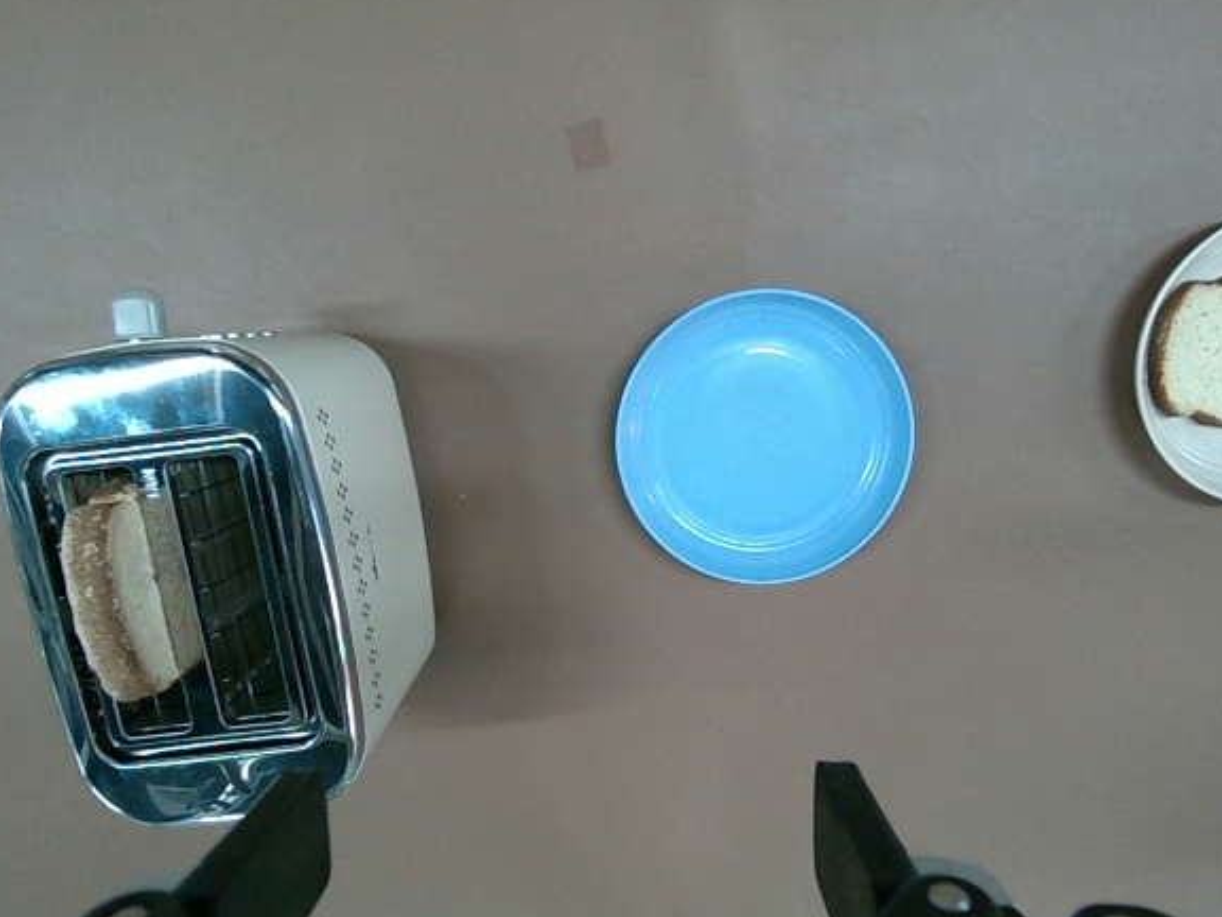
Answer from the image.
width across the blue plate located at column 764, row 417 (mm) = 200
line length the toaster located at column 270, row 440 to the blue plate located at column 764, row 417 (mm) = 315
